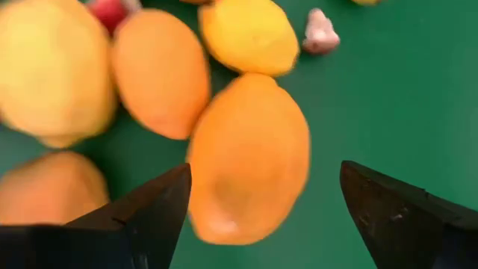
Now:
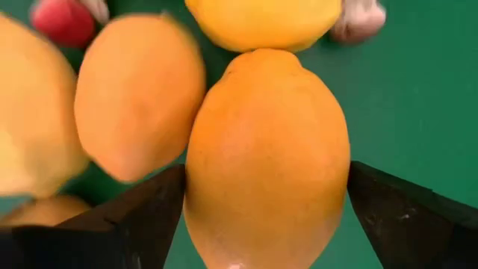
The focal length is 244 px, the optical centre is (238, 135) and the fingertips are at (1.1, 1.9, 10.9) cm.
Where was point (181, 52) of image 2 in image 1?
[195, 53]
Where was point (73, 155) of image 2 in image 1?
[99, 116]
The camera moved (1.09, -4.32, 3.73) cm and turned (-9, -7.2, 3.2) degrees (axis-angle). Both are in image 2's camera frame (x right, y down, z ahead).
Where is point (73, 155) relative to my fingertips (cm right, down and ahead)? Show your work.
Same point in image 1: (99, 116)
Lens distortion: small
With the camera's turn undone = (99, 116) rotated by (9, 7.2, -3.2) degrees = (133, 86)
Parallax in y = 86 − 155 = -69 px
Pixels from centre = 86 − 135 = -49 px
Depth = (focal length × move down − pixels from centre × move ahead) ÷ parallax = (244 × (-4.32) − (-49) × 3.73) ÷ (-69) = (-1054.08 − (-182.77)) ÷ (-69) = -871.31 ÷ (-69) = 12.6 cm
Right of the camera = (x − centre x) × depth ÷ focal length = (73 − 238) × 12.6 ÷ 244 = -8.5 cm
Down from the camera = (y − centre y) × depth ÷ focal length = (155 − 135) × 12.6 ÷ 244 = 1.0 cm
Offset = (right, down, depth) − fingertips = (-8.5, 1.0, 12.6) − (1.1, 1.9, 10.9) = (-9.6, -0.9, 1.7) cm
Between the fingers? no
